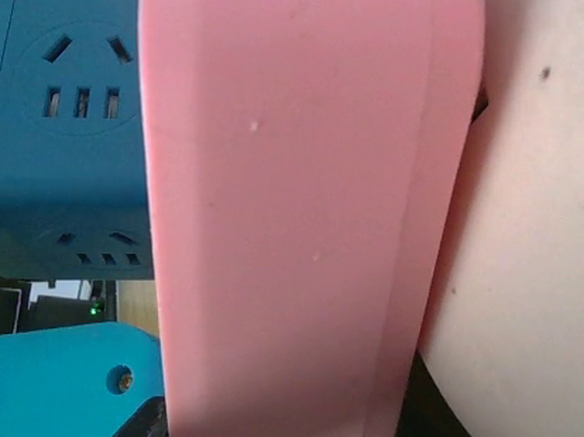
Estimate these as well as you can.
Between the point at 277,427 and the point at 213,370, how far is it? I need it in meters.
That's roughly 0.012 m.
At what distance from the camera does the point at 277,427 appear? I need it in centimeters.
The camera is 7.0 cm from the point at 277,427.
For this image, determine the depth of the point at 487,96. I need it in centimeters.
Its depth is about 5.5 cm.
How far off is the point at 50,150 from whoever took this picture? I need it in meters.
It's 0.108 m away.
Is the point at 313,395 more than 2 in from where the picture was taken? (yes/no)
yes
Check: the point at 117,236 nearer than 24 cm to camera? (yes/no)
yes
